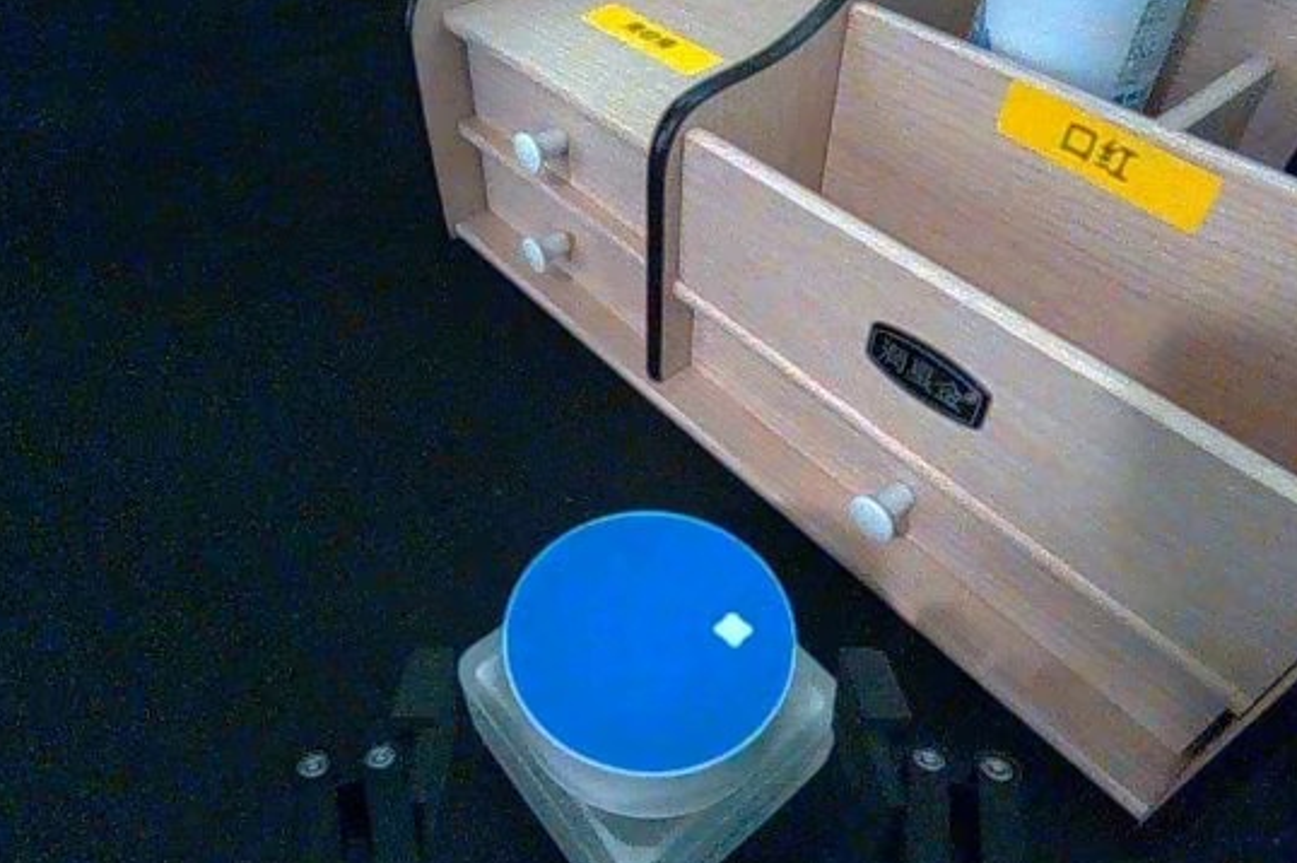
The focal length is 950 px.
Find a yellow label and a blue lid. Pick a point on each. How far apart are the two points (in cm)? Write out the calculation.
Yellow label: pixel (1107, 155), depth ≈ 20.4 cm
Blue lid: pixel (647, 637), depth ≈ 17.3 cm
Difference across the image ≈ 13.9 cm
Depth difference = 20.4 − 17.3 = 3.1 cm
Straight-line distance = √(difference across the image² + depth difference²) = √(13.9² + 3.1²) = 14.2 cm
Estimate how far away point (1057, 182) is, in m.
0.216
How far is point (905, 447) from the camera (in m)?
0.216
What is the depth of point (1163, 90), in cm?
24.6
